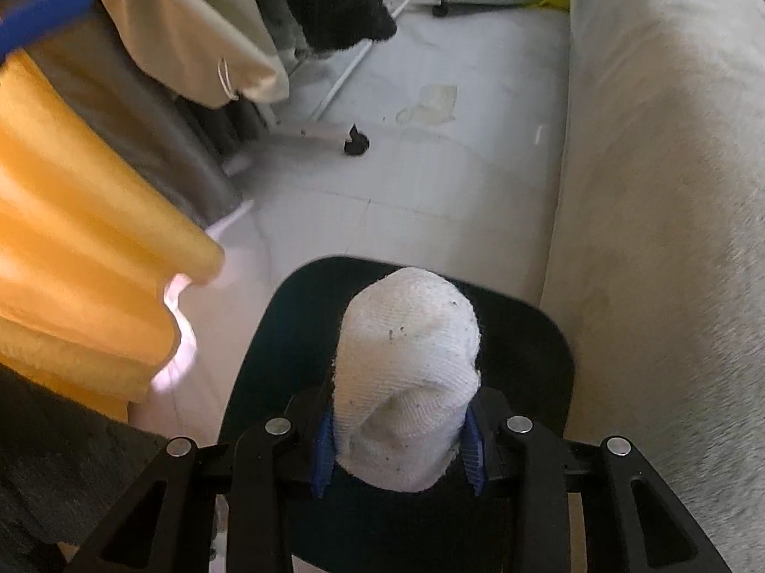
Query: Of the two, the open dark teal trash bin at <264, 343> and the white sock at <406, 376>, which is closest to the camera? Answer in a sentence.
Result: Comparing how far the open dark teal trash bin at <264, 343> and the white sock at <406, 376> are from the camera, the nearer is the white sock.
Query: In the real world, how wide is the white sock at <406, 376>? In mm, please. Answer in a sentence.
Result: To fit around the white sock at <406, 376>, the fingers should spread 41 mm.
